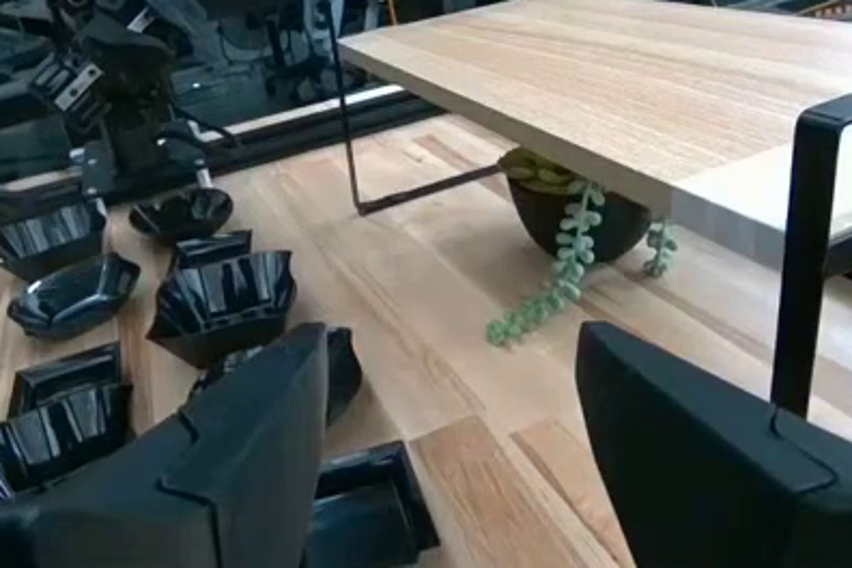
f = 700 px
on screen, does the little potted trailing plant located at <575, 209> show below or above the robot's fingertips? The little potted trailing plant located at <575, 209> appears above the robot's fingertips in the frame.
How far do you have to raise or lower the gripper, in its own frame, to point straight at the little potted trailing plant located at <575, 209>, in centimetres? In the gripper's own frame, the vertical correction needed to align with the little potted trailing plant located at <575, 209> is 7.8 cm down.
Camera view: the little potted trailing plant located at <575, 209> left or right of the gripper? For the little potted trailing plant located at <575, 209>, it's right.
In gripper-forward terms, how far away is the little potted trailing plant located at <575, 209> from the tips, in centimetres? 29.3 cm or so.
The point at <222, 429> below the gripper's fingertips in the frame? Yes.
